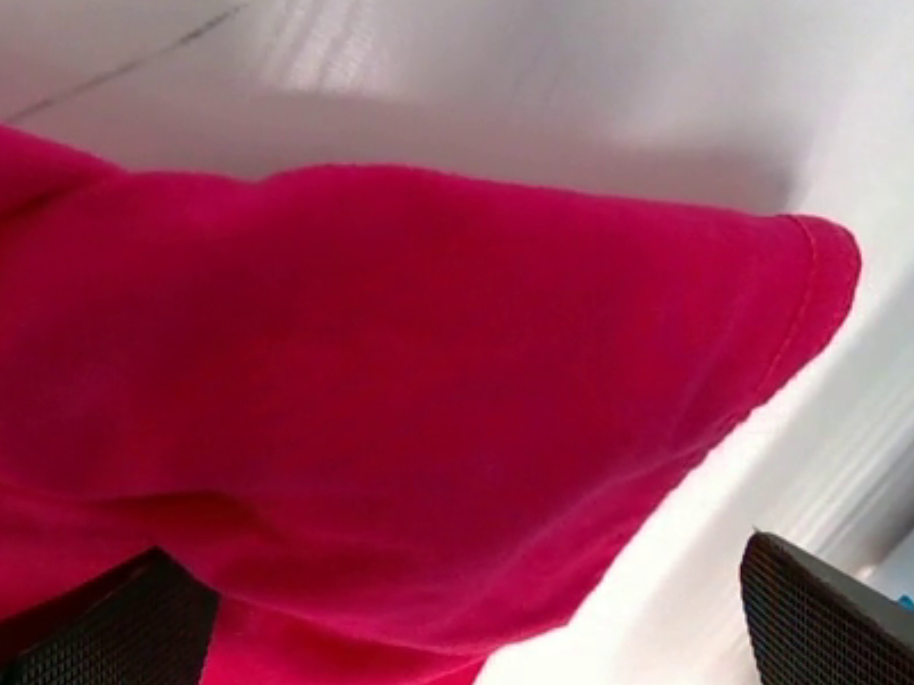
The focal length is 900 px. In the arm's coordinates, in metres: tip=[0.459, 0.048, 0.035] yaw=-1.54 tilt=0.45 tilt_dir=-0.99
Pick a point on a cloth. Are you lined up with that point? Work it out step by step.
Cloth: pixel (391, 400)
Spot straight below the gripper: (473, 543)
Offset right in the image ≈ -0.012 m
Offset up in the image ≈ 0.031 m
Image right, in the arm's axes = (cos(yaw), sin(yaw)) = (cos(-1.54), sin(-1.54)) = (0.031, -1.000)
Image up, in the arm's axes = (-sin(yaw), cos(yaw)) = (1.000, 0.031)
Move = offset right × image right + offset up × image up = -0.012 × (0.031, -1.000) + 0.031 × (1.000, 0.031) = (0.031, 0.013) m
Goal = tip + move = (0.459, 0.048) + (0.031, 0.013) = (0.490, 0.061) m
Length of the move = √(0.031² + 0.013²) = 0.034 m
Lined up (within 0.02 m)? 0.034 ≥ 0.02, so no
